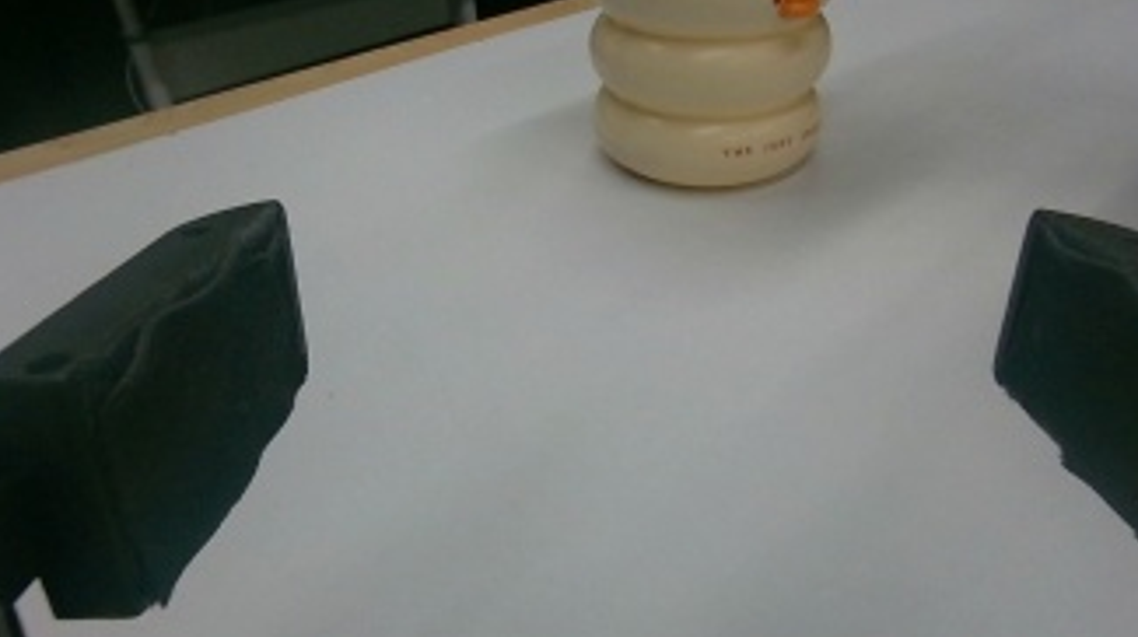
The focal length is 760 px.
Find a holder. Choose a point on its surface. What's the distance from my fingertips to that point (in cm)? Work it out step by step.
Where the fingertips would meet: at (664, 312), depth ≈ 11.2 cm
Holder: at (712, 43), depth ≈ 29.1 cm
Forward = object depth - fingertip depth = 29.1 - 11.2 = 17.9 cm
Right of the fingertips ≈ 3.6 cm
Down from the fingertips ≈ -9.3 cm
Total distance = √(forward² + right² + down²) = √(17.9² + 3.6² + (-9.3)²) = 20.5 cm
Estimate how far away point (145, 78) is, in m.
1.558
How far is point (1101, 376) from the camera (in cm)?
7.7
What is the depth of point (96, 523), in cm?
6.2
